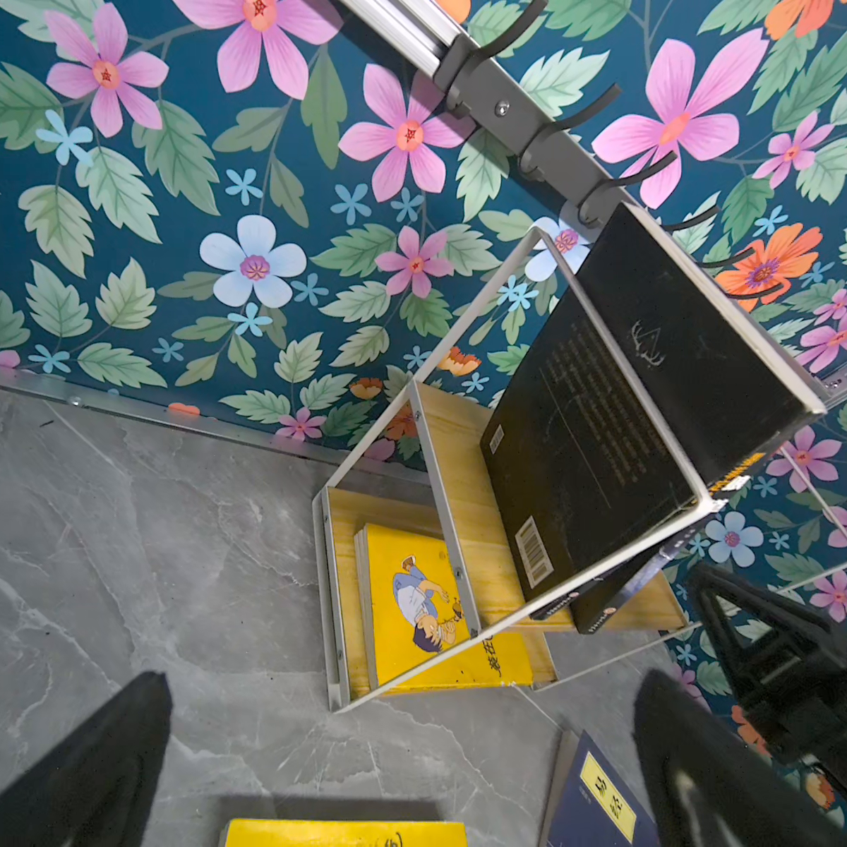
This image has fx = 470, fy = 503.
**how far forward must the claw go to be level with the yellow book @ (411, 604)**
29.0 cm

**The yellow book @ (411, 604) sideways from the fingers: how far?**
right by 1.0 cm

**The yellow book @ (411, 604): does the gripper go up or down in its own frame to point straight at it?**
down

